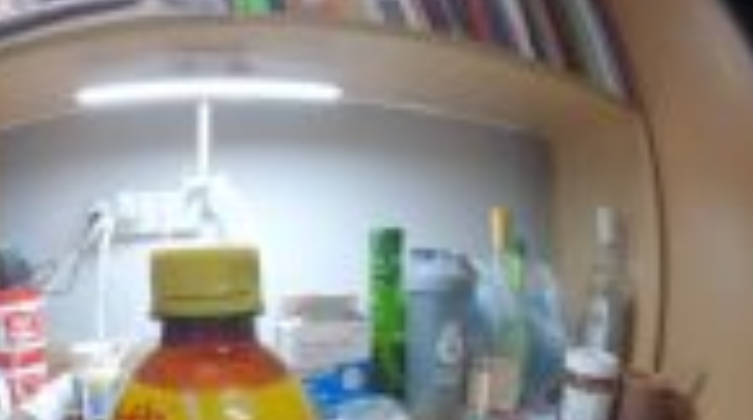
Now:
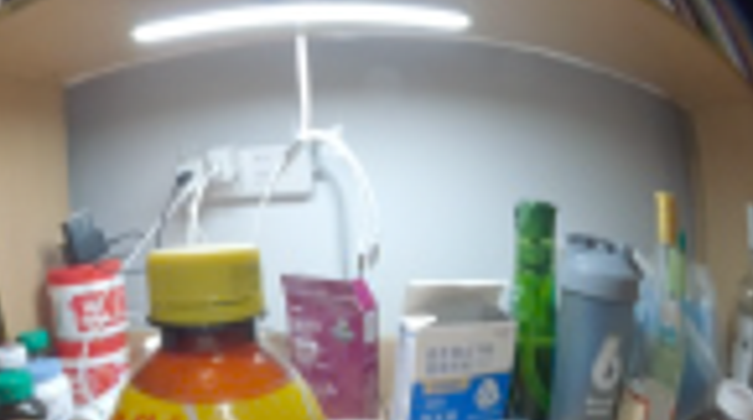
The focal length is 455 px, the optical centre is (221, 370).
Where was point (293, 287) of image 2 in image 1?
hidden
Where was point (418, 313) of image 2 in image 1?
[290, 317]
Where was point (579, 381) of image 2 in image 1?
[427, 359]
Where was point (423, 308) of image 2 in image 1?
[294, 313]
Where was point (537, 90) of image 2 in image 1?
[400, 137]
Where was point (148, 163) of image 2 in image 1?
[61, 203]
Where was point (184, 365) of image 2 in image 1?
moved
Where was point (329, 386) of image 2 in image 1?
hidden
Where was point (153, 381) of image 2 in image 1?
moved
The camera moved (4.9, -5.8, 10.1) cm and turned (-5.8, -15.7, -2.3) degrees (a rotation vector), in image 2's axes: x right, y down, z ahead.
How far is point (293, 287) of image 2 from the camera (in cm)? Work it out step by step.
Match in image 1: hidden, so can't triangulate
Depth ≈ 47.6 cm
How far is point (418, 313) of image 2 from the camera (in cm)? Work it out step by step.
Match in image 1: (290, 317)
Lens distortion: too large to triangulate
Depth ≈ 39.6 cm
